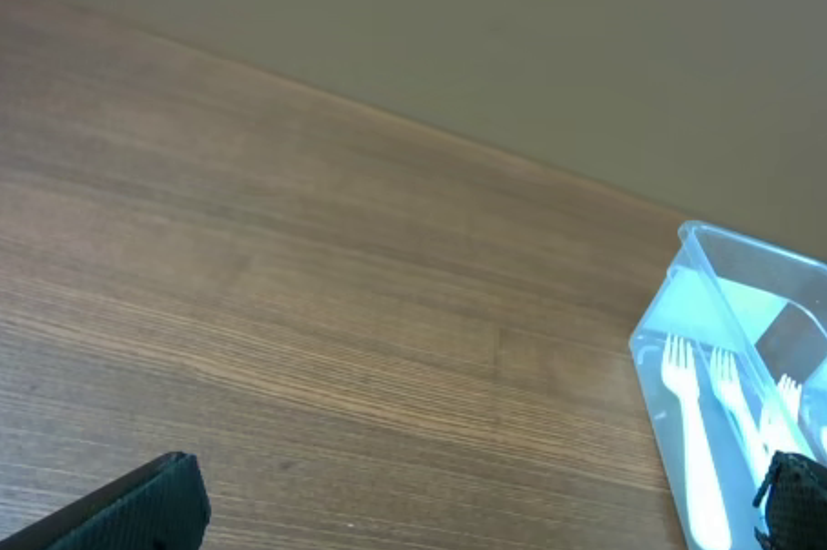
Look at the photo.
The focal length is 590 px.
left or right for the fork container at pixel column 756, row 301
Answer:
right
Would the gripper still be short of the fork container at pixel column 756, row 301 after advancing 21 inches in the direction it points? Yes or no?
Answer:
no
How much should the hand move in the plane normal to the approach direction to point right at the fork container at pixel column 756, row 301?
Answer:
7.4 inches right; 5.0 inches down
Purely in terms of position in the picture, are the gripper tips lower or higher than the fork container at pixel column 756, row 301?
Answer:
lower
